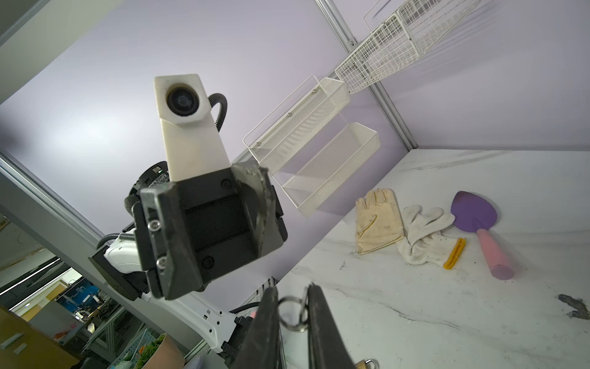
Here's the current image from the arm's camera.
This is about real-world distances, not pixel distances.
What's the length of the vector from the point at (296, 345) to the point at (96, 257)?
I'd say 44.1 cm.
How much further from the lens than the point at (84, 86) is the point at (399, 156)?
Just about 21.2 cm.
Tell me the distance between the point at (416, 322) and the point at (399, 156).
roughly 59.1 cm
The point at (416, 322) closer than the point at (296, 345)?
No
